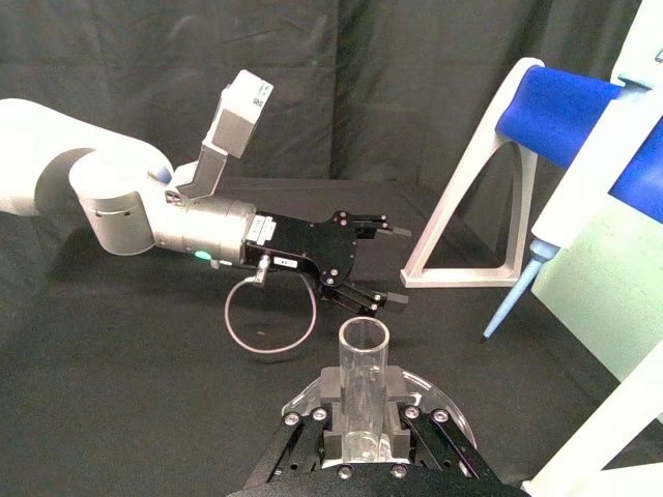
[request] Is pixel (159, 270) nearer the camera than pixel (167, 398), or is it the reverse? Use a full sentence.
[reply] Of pixel (159, 270) and pixel (167, 398), the one in front from the camera's view is pixel (167, 398).
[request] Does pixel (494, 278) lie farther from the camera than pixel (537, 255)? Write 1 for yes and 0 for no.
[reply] 1
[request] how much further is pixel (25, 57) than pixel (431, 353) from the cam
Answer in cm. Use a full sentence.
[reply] Seen from the camera, pixel (25, 57) lies further off than pixel (431, 353) by about 20.7 centimeters.
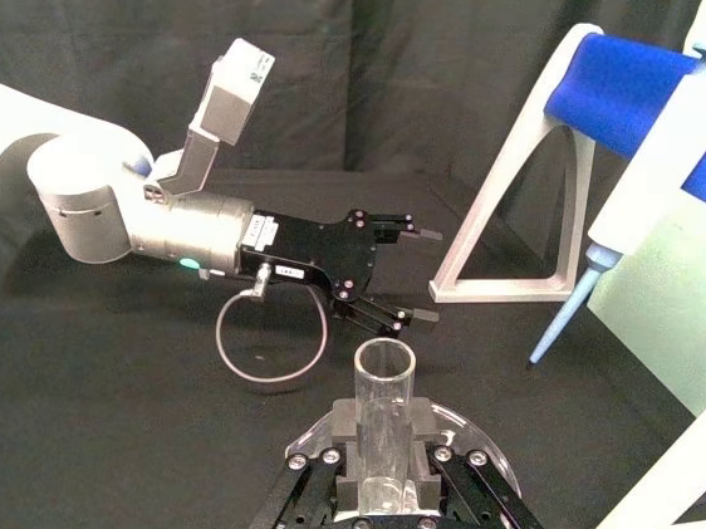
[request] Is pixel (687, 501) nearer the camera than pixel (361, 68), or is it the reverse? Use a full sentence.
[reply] Of pixel (687, 501) and pixel (361, 68), the one in front from the camera's view is pixel (687, 501).
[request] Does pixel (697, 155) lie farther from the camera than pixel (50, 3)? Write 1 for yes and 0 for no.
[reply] 0
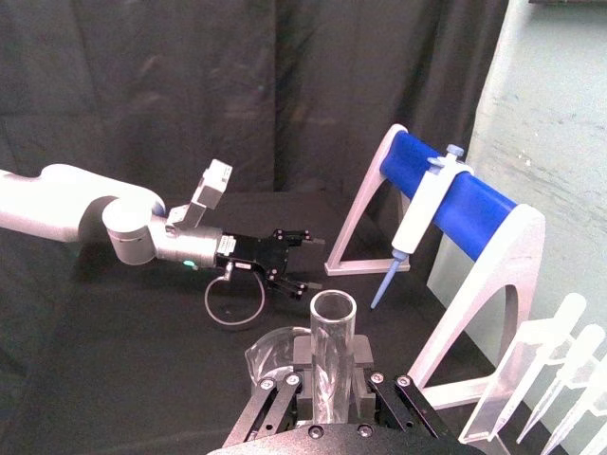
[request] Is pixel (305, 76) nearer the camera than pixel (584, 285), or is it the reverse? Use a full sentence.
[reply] Of pixel (305, 76) and pixel (584, 285), the one in front from the camera's view is pixel (584, 285).
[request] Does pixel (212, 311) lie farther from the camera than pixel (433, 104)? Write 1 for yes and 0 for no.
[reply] 0
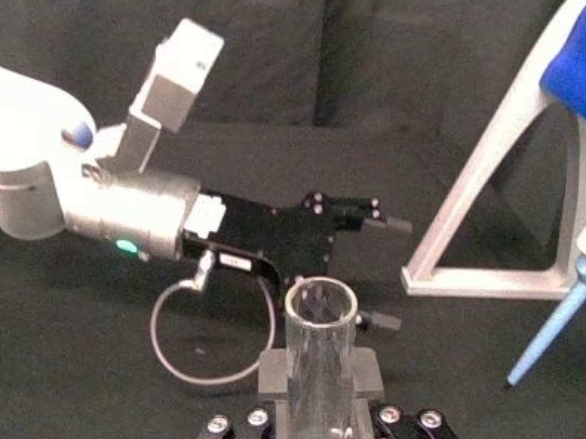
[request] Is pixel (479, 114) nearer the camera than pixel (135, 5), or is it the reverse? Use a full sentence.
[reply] Of pixel (479, 114) and pixel (135, 5), the one in front from the camera's view is pixel (135, 5).
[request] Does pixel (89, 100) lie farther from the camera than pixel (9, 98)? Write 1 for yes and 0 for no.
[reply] 1
